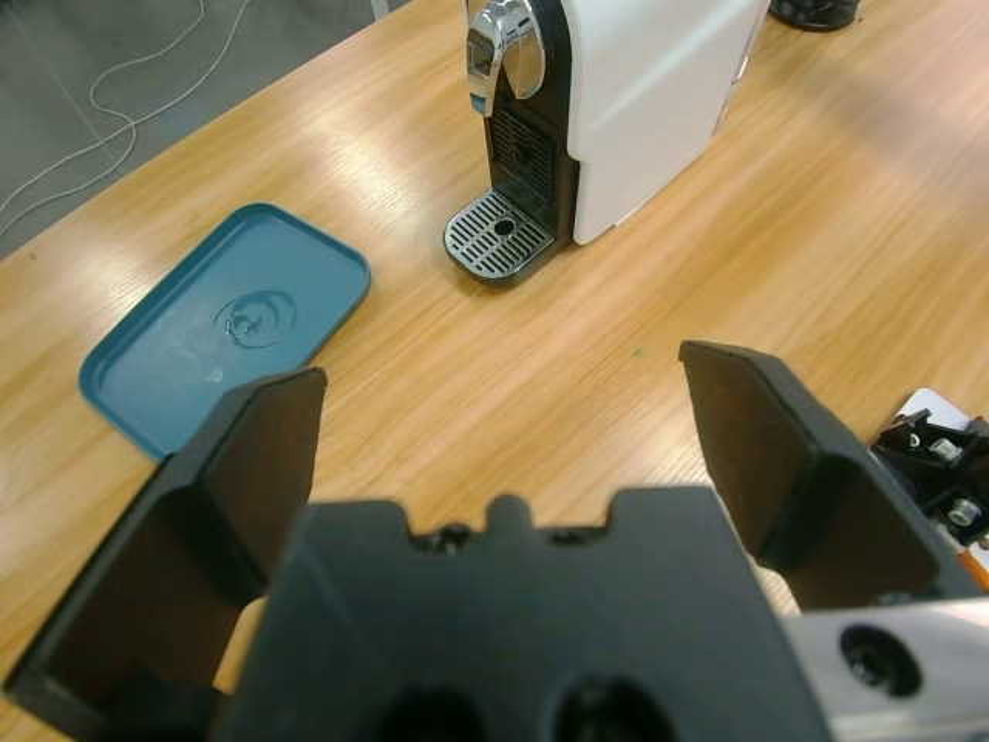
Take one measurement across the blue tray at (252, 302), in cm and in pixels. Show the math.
Physical size ≈ 24.2 cm
Opposite edges: (122, 432), (322, 232)
Apparent size = sqrt((322 - 122)^2 + (432 - 232)^2) = 283 px
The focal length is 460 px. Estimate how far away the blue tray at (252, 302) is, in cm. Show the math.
Depth = focal length * physical size / apparent size = 460 * 24.2 / 283 = 39.3 cm
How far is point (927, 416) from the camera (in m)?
0.306
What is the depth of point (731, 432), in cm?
9.7
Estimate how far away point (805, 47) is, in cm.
49.9
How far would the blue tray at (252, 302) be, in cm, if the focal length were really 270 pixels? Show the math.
Depth = focal length * physical size / apparent size = 270 * 24.2 / 283 = 23.1 cm
